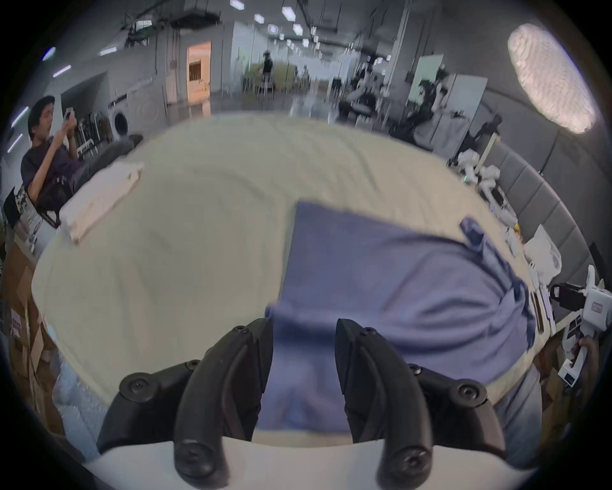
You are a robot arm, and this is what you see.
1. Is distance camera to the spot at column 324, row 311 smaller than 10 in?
Yes
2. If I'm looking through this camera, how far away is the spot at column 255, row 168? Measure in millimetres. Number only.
380
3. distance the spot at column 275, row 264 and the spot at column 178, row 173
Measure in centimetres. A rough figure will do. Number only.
35
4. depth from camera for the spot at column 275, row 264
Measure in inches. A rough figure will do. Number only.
9
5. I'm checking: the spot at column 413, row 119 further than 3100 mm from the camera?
No
